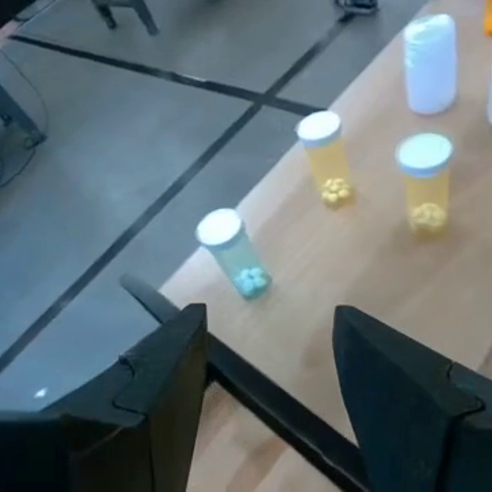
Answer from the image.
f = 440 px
Trading the positions of the white bottle seen at (431, 32) and the yellow medicine bottle seen at (319, 130), which of them, the white bottle seen at (431, 32) or the yellow medicine bottle seen at (319, 130), moves to the left?
A) the white bottle
B) the yellow medicine bottle
Answer: A
Which of the white bottle seen at (431, 32) or the yellow medicine bottle seen at (319, 130) sits with a smaller gap to the image's lower border?
A) the white bottle
B) the yellow medicine bottle
Answer: B
To decrease the gap between the white bottle seen at (431, 32) and the yellow medicine bottle seen at (319, 130) by moving only the white bottle seen at (431, 32), do I sweep it left or right in the image?
A) right
B) left
Answer: B
